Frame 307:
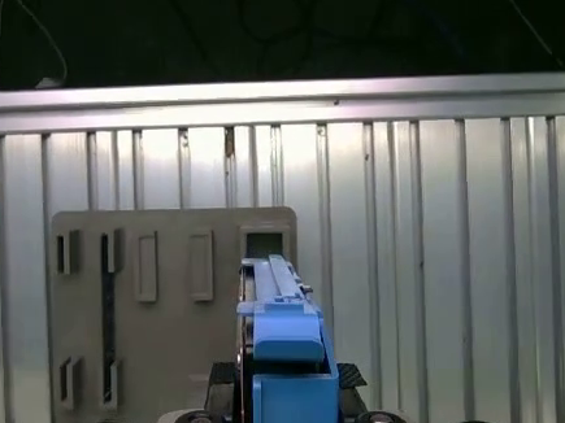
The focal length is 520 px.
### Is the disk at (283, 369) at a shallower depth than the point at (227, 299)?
yes

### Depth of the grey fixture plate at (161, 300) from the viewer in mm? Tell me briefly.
Around 434 millimetres.

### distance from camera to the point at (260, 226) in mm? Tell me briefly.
About 417 millimetres.

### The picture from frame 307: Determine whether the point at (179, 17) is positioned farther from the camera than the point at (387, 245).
yes

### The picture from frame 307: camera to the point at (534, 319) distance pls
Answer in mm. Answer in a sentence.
The camera is 466 millimetres from the point at (534, 319).

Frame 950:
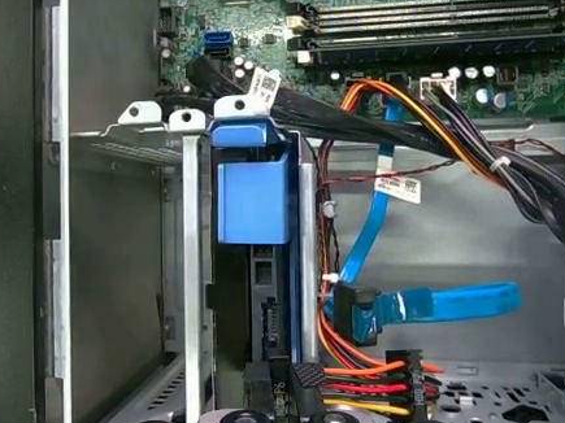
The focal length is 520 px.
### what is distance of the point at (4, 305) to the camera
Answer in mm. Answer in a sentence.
It's about 158 millimetres away.

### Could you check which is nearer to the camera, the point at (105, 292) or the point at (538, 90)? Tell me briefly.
Looks like the point at (105, 292).

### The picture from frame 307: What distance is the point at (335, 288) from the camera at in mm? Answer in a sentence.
Its depth is about 453 millimetres.

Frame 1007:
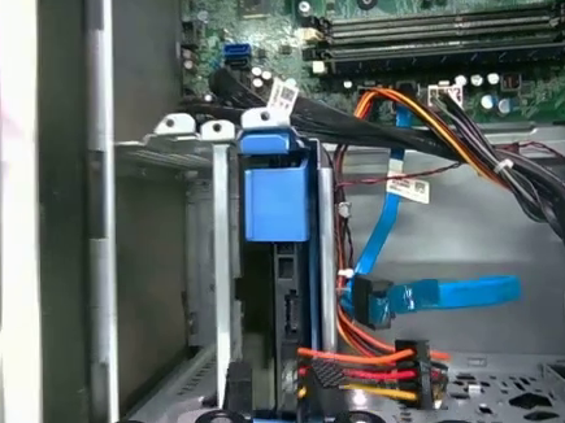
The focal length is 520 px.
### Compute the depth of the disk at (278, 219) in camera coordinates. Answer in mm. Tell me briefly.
About 185 millimetres.

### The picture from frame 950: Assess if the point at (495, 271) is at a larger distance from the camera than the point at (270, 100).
yes

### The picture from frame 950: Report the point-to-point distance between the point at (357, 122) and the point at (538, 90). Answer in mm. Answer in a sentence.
I get 119 millimetres.

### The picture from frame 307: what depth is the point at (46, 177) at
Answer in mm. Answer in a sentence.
It's 436 millimetres away.

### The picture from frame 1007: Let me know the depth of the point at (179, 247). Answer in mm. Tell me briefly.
Maybe 330 millimetres.

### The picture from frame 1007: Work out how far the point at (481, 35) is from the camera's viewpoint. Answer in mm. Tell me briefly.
About 300 millimetres from the camera.

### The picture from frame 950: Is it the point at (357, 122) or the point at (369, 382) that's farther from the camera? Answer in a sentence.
The point at (357, 122) is the more distant one.

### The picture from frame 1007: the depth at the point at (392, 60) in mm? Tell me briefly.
Approximately 289 millimetres.

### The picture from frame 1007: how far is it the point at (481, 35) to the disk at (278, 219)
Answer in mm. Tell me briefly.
Somewhere around 194 millimetres.

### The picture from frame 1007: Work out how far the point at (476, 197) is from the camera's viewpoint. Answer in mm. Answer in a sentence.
I'd estimate 331 millimetres.

